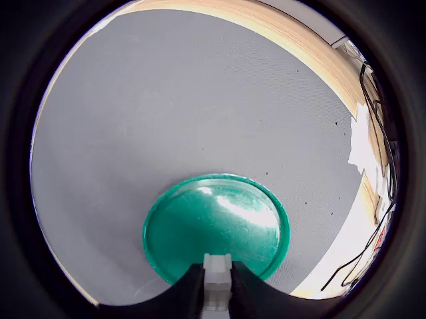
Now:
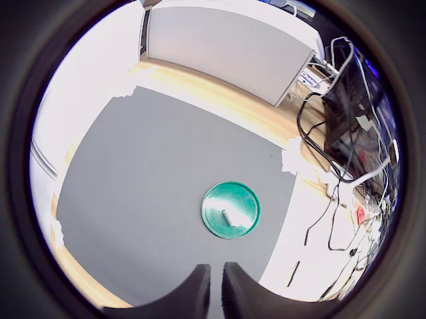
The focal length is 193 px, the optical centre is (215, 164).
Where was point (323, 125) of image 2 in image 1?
[380, 105]
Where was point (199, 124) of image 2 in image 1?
[182, 31]
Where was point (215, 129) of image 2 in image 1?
[218, 38]
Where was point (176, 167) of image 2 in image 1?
[105, 122]
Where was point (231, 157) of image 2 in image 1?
[247, 102]
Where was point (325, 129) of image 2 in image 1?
[382, 111]
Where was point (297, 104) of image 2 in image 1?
[354, 61]
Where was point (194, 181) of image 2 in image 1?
[133, 158]
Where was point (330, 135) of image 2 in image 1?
[389, 126]
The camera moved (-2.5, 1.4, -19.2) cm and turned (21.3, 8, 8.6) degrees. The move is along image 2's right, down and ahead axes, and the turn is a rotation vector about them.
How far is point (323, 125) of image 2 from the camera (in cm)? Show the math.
In image 1: (380, 105)
Lens distortion: too large to triangulate
Estimated depth ≈ 38.5 cm
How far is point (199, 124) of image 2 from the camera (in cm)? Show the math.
In image 1: (182, 31)
Lens distortion: too large to triangulate
Estimated depth ≈ 31.4 cm
